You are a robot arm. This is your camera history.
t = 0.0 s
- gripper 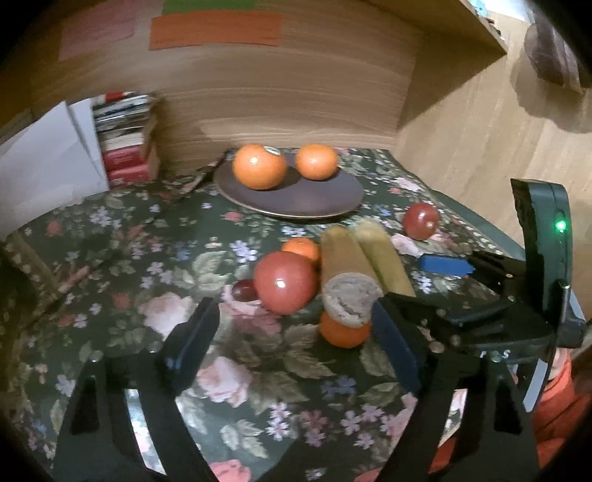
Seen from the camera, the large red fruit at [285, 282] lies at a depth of 5.9 inches.
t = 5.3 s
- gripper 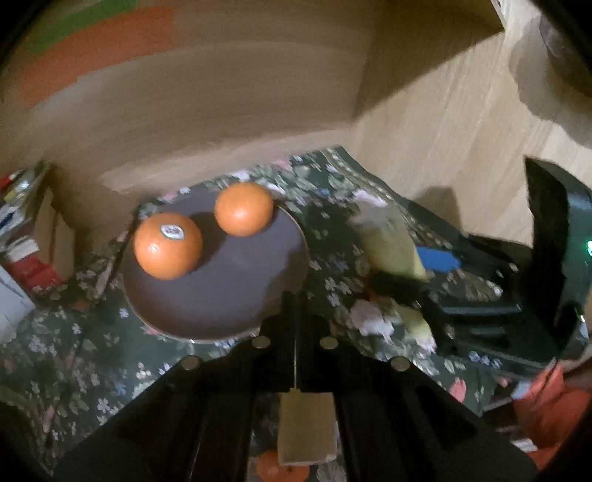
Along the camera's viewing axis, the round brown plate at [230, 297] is 7.8 inches out.
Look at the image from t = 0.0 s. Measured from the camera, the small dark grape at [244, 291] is 6.8 inches away.
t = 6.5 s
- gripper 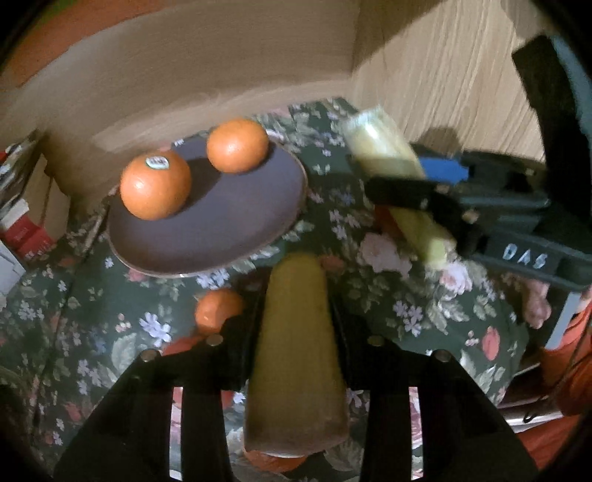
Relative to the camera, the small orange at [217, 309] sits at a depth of 4.8 inches.
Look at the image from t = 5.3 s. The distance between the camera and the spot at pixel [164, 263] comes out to 6.6 inches.
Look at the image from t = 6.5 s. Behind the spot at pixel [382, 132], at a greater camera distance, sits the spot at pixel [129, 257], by 1.1 inches.
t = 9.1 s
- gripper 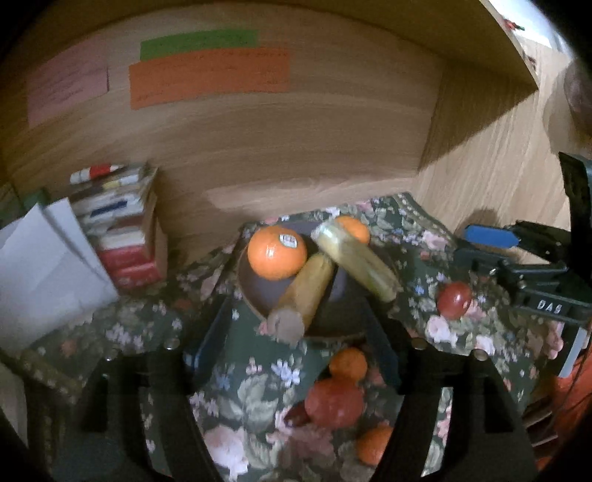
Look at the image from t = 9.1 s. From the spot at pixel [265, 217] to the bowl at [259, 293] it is 6.5 inches.
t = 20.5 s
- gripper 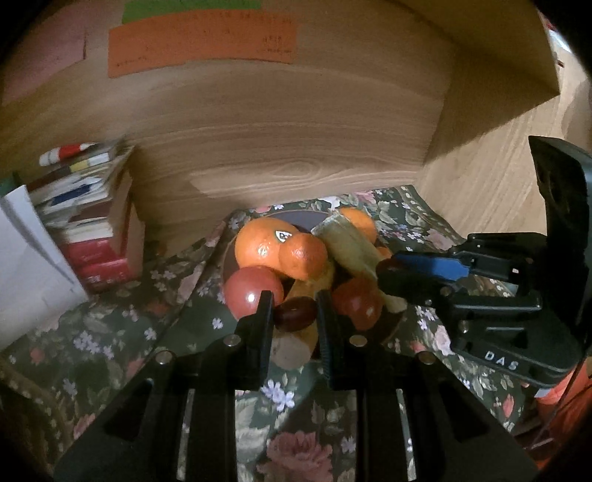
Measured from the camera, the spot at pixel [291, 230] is 8.2 inches away.
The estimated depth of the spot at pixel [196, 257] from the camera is 9.3 inches.
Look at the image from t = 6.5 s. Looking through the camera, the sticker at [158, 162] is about 5.8 inches away.
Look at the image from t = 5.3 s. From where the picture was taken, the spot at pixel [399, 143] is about 12.9 inches away.
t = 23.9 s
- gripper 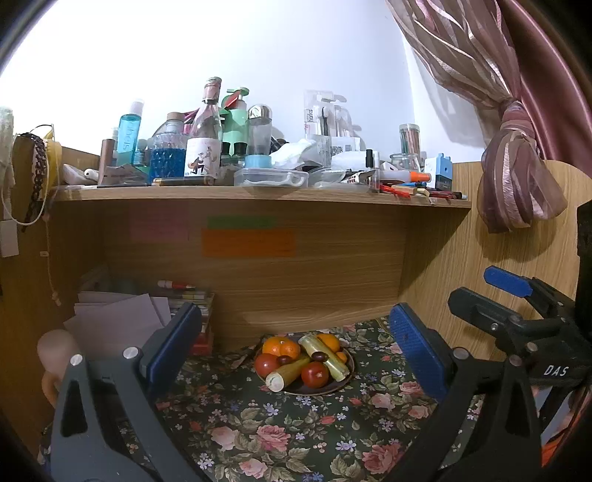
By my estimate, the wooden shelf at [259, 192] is 10.4 inches from the camera.
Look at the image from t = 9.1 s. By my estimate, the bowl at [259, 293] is 9.4 inches from the camera.
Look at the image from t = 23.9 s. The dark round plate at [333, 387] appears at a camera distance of 12.8 inches.
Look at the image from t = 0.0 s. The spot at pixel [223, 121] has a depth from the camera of 13.2 inches.
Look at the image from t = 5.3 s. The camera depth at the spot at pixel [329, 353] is 3.0 inches.
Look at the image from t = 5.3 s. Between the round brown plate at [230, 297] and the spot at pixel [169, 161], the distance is 8.1 inches.
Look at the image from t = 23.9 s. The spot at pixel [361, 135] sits 20.6 inches from the camera.
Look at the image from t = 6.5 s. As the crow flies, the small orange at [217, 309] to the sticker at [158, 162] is 4.8 inches.
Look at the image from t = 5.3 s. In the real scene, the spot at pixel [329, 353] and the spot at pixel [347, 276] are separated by 6.6 inches, point to point.
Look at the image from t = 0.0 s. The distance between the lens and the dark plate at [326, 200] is 11.4 inches.
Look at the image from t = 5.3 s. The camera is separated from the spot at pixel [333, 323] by 7.9 inches.
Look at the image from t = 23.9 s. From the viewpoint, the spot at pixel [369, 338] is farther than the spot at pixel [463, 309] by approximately 16.3 inches.
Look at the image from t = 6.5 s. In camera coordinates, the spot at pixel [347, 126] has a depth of 4.7 inches.
